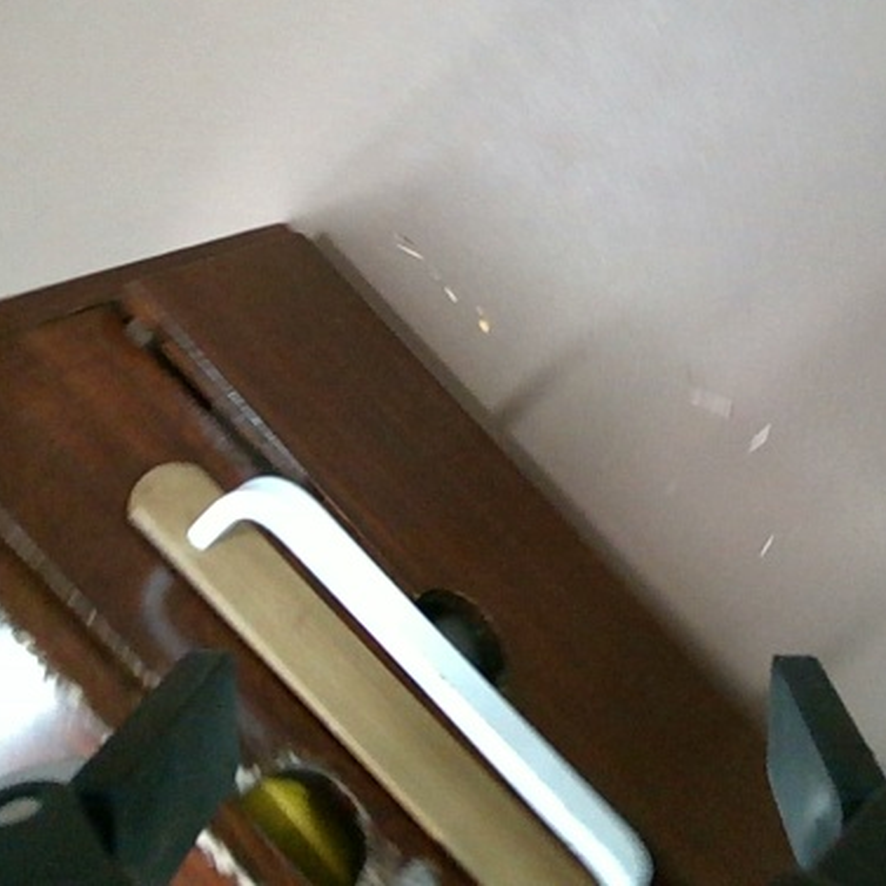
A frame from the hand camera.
In this image, is the handle at pixel (426, 663) less than 9 in from the tips of the fingers? Reply YES or NO. Answer: YES
